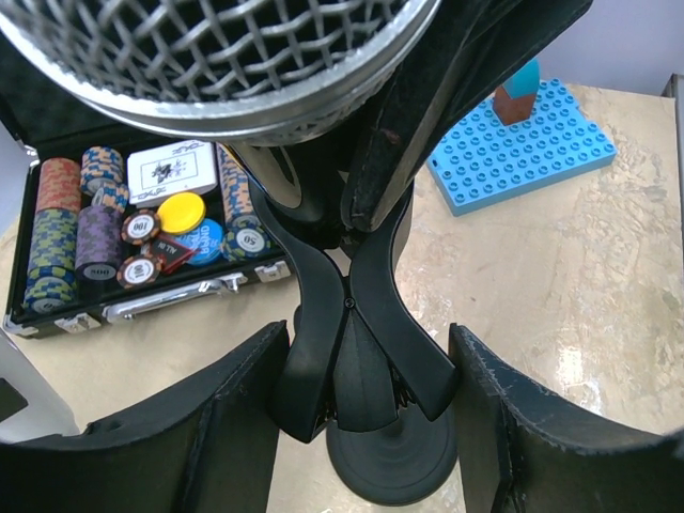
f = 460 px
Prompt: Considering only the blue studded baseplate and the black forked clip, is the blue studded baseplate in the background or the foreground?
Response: The background.

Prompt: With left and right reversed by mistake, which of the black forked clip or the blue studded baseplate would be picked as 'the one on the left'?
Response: The blue studded baseplate.

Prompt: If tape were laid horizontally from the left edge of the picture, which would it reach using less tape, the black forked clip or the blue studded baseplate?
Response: The black forked clip.

